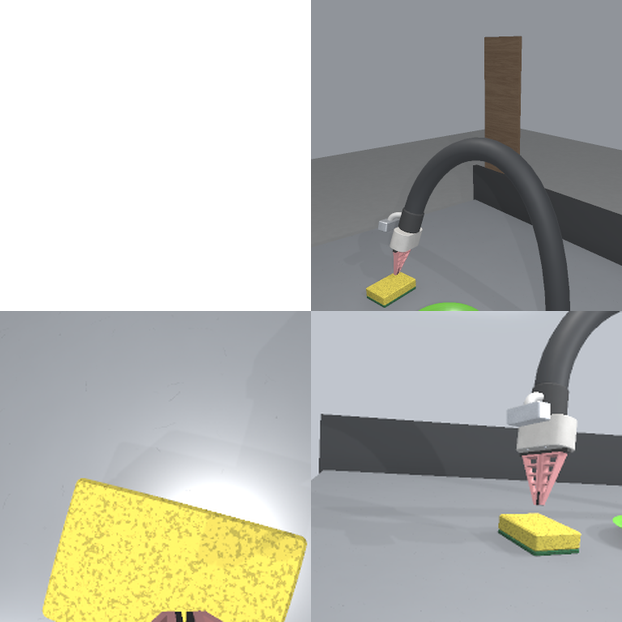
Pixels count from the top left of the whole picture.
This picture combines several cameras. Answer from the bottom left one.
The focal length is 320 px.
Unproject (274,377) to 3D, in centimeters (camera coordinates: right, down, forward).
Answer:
(6.6, -5.2, 17.2)

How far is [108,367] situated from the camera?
195 millimetres

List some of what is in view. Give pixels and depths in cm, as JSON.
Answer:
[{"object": "sponge", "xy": [167, 568], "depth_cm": 12.9}]

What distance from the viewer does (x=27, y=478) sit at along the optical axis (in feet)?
0.612

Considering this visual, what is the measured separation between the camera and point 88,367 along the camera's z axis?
0.198 m

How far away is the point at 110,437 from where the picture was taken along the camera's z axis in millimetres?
182

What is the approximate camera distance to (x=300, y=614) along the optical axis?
0.451 ft

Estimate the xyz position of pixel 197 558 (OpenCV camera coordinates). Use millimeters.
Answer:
(17, 37, 128)

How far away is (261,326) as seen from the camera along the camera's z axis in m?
0.182

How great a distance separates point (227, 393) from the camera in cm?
17.5

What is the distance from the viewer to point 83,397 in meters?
0.193
